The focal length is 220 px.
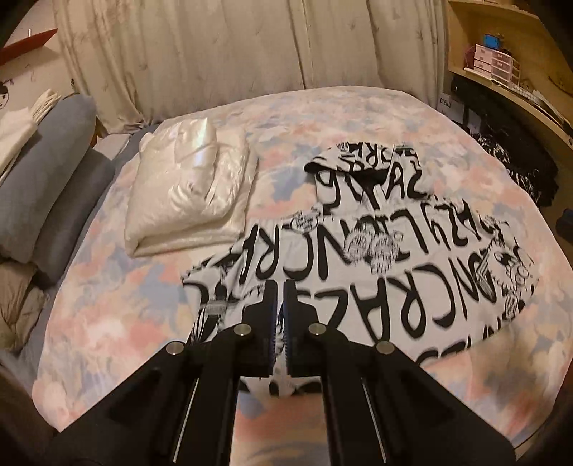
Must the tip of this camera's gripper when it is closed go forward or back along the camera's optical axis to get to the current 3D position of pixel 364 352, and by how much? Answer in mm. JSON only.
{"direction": "back", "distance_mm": 67}

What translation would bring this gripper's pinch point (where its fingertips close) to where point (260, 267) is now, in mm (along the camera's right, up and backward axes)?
(-38, -37, -259)

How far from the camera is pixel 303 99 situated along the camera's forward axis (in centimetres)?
100.8

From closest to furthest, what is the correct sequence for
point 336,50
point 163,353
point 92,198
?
point 163,353 < point 92,198 < point 336,50

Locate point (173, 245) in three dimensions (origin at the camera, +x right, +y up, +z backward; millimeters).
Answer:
(-242, -40, -455)

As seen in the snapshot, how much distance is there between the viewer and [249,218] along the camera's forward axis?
0.487 metres

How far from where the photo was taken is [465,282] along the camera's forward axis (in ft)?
0.970

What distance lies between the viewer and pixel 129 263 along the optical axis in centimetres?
45.7

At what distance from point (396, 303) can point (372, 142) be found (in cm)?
54.0

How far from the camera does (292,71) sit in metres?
1.148

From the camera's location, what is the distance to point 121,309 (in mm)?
368

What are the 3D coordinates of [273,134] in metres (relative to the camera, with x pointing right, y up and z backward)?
(-0.029, 0.336, -0.756)

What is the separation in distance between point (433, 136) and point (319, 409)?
926 mm

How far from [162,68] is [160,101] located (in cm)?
24.7

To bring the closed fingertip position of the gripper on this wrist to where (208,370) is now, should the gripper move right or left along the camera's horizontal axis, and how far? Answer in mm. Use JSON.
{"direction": "left", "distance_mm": 22}

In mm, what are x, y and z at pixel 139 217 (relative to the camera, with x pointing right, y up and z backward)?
(-315, 23, -421)

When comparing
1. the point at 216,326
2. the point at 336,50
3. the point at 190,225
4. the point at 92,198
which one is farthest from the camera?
the point at 336,50

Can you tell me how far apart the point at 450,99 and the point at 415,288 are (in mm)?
1502

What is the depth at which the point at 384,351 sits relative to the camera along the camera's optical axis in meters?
0.060

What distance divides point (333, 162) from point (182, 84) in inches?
49.41

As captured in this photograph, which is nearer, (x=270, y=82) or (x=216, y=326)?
(x=216, y=326)

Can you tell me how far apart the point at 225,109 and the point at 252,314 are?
123.4 cm

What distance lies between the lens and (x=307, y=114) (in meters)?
0.865

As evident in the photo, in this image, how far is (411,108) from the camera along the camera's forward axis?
850 millimetres

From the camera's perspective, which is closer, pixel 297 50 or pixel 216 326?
pixel 216 326

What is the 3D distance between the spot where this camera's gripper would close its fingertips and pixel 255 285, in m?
0.248

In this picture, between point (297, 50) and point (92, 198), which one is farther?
point (297, 50)
